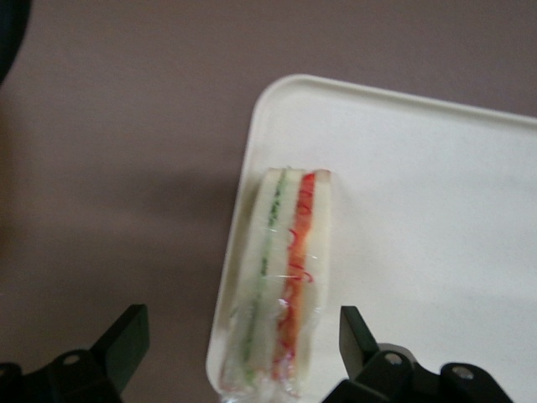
1. The sandwich is the target. How far do I shift sideways and vertically to align in meters?
right: 0.018m and up: 0.007m
2. If the hand keeps moving straight where it points, how far until the fingertips are level with the sandwich in meters?
0.020m
